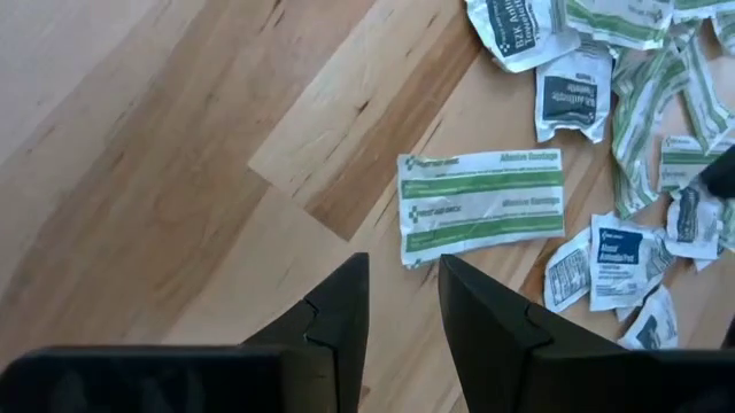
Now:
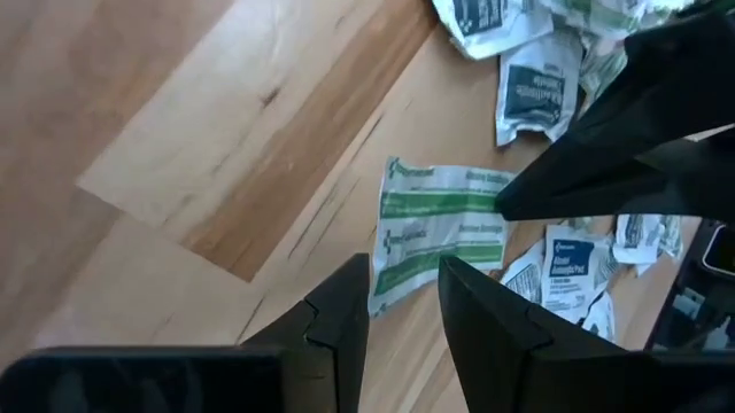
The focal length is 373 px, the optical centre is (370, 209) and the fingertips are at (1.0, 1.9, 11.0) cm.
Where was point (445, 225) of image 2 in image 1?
[483, 201]
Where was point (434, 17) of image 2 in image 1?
[479, 44]
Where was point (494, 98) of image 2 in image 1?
[532, 103]
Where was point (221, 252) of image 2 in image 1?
[329, 217]
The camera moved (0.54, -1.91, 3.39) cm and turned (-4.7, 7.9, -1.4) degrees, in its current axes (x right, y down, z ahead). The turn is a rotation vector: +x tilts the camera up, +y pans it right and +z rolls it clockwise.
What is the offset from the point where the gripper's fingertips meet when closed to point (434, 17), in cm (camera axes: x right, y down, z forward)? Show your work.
Same point in image 1: (479, 44)
Lens distortion: small
Corrected for the turn = (479, 44) rotated by (4.7, -7.9, 1.4) degrees = (433, 14)
Disparity in y = 14 - 17 = -3 px, too small to triangulate
Depth by eye: about 11.5 cm
Right of the camera = (x - centre x) * depth / focal length = (434 - 370) * 11.5 / 373 = 2.0 cm
Down from the camera = (y - centre y) * depth / focal length = (17 - 209) * 11.5 / 373 = -5.9 cm
From the fingertips = (right, down, depth) - fingertips = (2.0, -5.9, 11.5) - (1.0, 1.9, 11.0) = (1.0, -7.8, 0.5) cm
Between the fingers? no
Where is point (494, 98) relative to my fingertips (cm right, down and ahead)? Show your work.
Same point in image 1: (532, 103)
Lens distortion: small
Corrected for the turn = (532, 103) rotated by (4.7, -7.9, 1.4) degrees = (480, 79)
Disparity in y = 79 - 98 = -19 px
Pixels from centre = 79 - 209 = -130 px
Depth = (focal length * move down - pixels from centre * move ahead) / disparity = (373 * (-1.91) - (-130) * 3.39) / (-19) = (-712.43 - (-440.7)) / (-19) = -271.73 / (-19) = 14.3 cm
Right of the camera = (x - centre x) * depth / focal length = (494 - 370) * 14.3 / 373 = 4.8 cm
Down from the camera = (y - centre y) * depth / focal length = (98 - 209) * 14.3 / 373 = -4.3 cm
From the fingertips = (right, down, depth) - fingertips = (4.8, -4.3, 14.3) - (1.0, 1.9, 11.0) = (3.8, -6.2, 3.3) cm
Between the fingers? no
